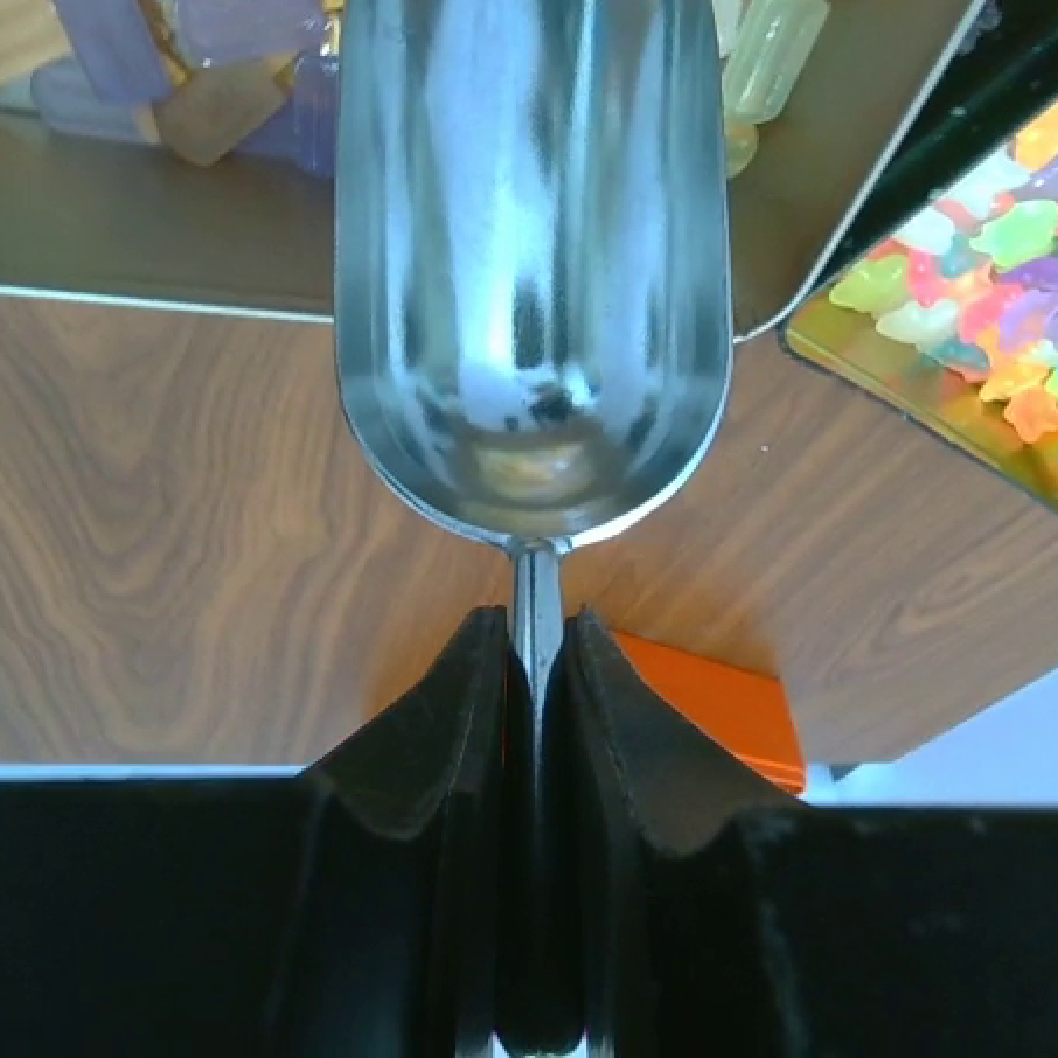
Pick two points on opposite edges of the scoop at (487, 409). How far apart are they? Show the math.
Physical span ≈ 5.1 cm
Endpoints: (346, 409), (722, 409)
Apparent span = 722 − 346 = 376 px
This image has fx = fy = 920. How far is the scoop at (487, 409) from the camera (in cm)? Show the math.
Distance from the camera = focal length × physical span / apparent span = 920 × 5.1 / 376 = 12.5 cm
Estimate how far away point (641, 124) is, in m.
0.12
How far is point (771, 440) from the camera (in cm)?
32.9
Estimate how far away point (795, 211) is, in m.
0.19
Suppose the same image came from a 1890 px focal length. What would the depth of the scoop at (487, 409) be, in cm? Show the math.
Distance from the camera = focal length × physical span / apparent span = 1890 × 5.1 / 376 = 25.6 cm
